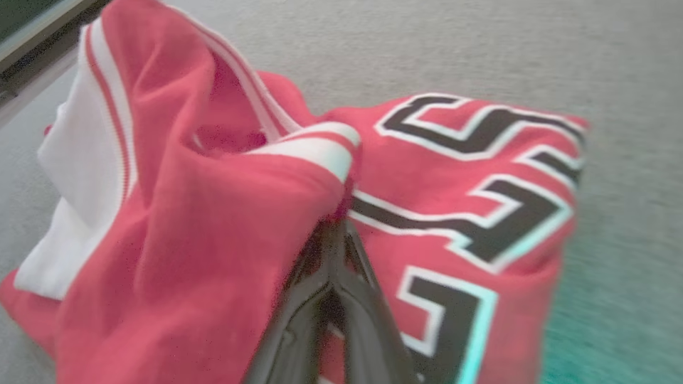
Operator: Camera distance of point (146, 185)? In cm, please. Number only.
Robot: 9.7
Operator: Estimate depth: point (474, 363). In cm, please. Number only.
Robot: 7.0
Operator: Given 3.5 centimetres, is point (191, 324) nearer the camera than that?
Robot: no
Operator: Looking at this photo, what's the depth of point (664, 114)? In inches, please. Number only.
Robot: 4.6
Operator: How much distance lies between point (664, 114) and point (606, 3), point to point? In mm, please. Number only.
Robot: 75
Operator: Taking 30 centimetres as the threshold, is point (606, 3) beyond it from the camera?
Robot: no
